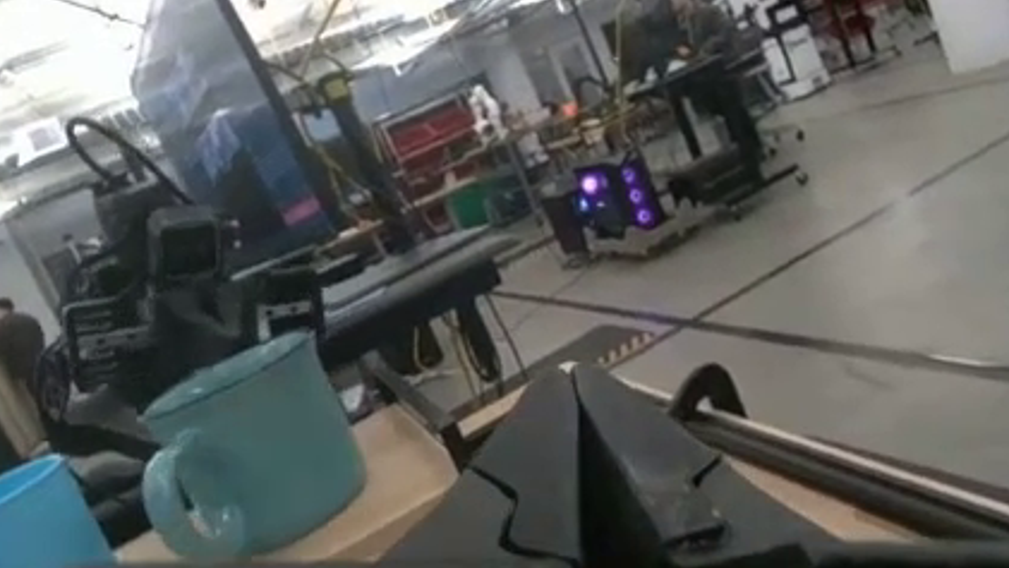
Judging by eye, the handle at (219, 542) is 16.1 inches from the camera.
Looking through the camera, the blue mug at (260, 461) is about 16.3 inches away.
The blue mug at (260, 461) is approximately 4.5 inches in width.
In the real scene, the handle at (219, 542) and the blue mug at (260, 461) are separated by 1.8 inches, point to point.
